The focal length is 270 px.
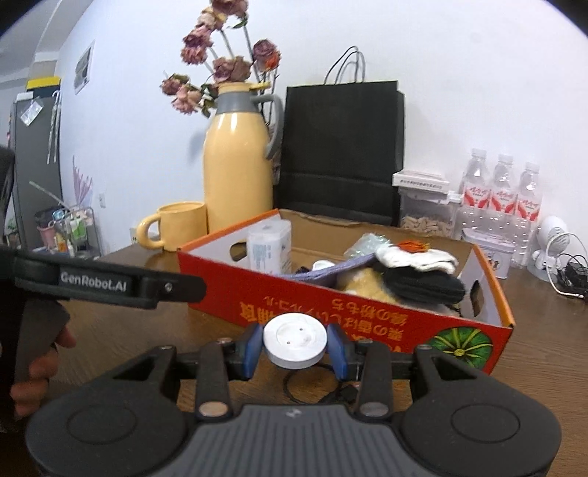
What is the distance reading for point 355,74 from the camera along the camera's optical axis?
0.52 metres

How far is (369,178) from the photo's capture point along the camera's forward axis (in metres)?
0.49

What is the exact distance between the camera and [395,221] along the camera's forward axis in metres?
0.50

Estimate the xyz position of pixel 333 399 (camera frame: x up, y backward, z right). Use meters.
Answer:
(-0.102, -0.188, 0.029)

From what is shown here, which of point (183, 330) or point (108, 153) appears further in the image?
point (108, 153)

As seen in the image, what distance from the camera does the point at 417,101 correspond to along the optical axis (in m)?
0.48

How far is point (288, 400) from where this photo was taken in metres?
0.19

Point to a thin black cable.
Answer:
[285,384]

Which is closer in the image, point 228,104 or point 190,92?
point 228,104

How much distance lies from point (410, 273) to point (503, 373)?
15.3 centimetres

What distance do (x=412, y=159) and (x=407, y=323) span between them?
48.0cm

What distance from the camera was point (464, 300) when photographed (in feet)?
0.98

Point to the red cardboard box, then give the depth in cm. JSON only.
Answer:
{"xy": [331, 305], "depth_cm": 21.4}

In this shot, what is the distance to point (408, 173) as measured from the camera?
44.0 cm

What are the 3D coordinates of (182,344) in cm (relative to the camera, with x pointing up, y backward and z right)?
(-7.9, -24.6, -11.1)

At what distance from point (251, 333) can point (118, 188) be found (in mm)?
1481

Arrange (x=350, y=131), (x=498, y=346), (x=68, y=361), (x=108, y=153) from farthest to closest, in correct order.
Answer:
(x=108, y=153) > (x=350, y=131) > (x=68, y=361) > (x=498, y=346)

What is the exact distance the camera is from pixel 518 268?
442 mm

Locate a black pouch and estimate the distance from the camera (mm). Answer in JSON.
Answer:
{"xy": [426, 288], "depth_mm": 201}

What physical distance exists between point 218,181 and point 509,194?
577 millimetres
